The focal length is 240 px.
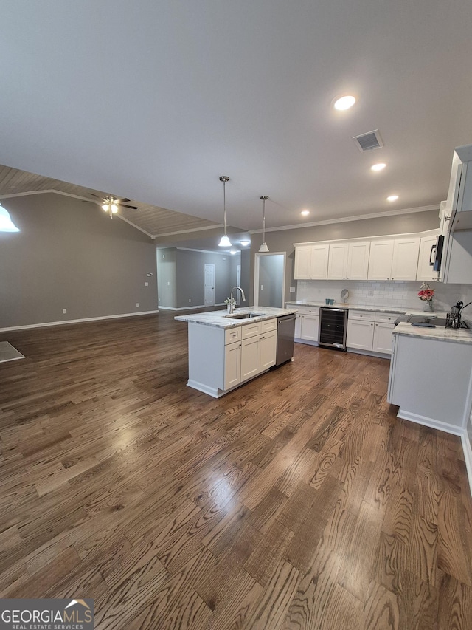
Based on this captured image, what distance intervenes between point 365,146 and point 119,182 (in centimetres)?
317

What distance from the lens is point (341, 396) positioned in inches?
119

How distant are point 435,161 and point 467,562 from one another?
3472mm

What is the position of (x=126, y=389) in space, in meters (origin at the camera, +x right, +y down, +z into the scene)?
(-1.43, 0.97, 3.14)

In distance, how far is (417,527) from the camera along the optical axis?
4.69 feet

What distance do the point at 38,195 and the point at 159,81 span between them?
6921mm

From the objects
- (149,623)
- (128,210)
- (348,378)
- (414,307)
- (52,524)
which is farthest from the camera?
(128,210)

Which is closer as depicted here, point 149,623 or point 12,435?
point 149,623

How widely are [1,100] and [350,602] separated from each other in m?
3.85

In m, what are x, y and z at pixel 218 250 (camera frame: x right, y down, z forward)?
(-0.80, -2.97, 11.18)

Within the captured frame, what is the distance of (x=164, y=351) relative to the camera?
4.80 m

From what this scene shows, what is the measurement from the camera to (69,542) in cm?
132

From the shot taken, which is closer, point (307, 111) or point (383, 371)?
point (307, 111)

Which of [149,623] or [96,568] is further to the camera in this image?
[96,568]

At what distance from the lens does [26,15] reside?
127cm

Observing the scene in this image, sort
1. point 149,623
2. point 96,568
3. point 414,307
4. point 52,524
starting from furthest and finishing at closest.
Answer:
point 414,307 → point 52,524 → point 96,568 → point 149,623

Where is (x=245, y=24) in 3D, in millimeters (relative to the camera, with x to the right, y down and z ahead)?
(53, -1551, 1288)

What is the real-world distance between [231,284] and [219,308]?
2339mm

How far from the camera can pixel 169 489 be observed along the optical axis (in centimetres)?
167

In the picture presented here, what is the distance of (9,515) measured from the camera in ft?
4.82

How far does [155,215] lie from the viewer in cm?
725

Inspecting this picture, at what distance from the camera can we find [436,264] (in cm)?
259

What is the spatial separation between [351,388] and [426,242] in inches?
112
